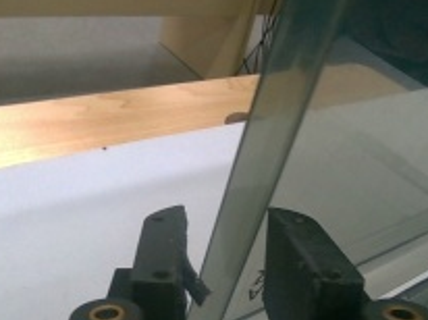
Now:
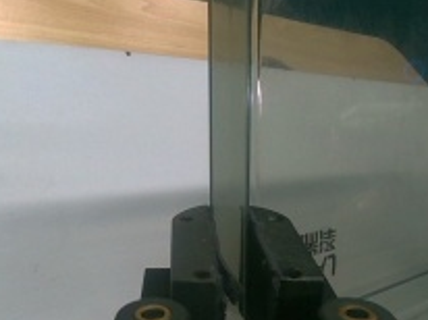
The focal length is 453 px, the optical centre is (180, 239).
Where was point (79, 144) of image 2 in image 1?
[71, 226]
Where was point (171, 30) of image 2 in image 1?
[146, 116]
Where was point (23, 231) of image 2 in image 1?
[34, 298]
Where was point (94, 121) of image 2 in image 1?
[81, 207]
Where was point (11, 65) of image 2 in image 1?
[14, 183]
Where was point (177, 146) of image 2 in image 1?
[151, 208]
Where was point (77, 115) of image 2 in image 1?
[68, 205]
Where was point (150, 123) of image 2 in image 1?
[127, 196]
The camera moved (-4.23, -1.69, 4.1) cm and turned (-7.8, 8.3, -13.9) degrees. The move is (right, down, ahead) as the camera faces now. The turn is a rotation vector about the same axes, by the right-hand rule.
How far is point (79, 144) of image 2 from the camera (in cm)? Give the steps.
In image 1: (71, 226)
Lens distortion: small
With the camera's turn undone = (71, 226) rotated by (7.8, -8.3, 13.9) degrees = (11, 126)
Shift in x = 11 - 79 = -68 px
Pixels from centre = 11 - 180 = -169 px
Depth = (focal length × move right - pixels from centre × move ahead) / shift = (453 × (-4.23) - (-169) × 4.1) / (-68) = (-1916.19 - (-692.9)) / (-68) = -1223.29 / (-68) = 18.0 cm
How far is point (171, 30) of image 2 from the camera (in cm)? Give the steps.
In image 1: (146, 116)
Lens distortion: small
With the camera's turn undone = (146, 116) rotated by (7.8, -8.3, 13.9) degrees = (117, 31)
Shift in x = 117 - 171 = -54 px
Pixels from centre = 117 - 180 = -63 px
Depth = (focal length × move right - pixels from centre × move ahead) / shift = (453 × (-4.23) - (-63) × 4.1) / (-54) = (-1916.19 - (-258.3)) / (-54) = -1657.89 / (-54) = 30.7 cm
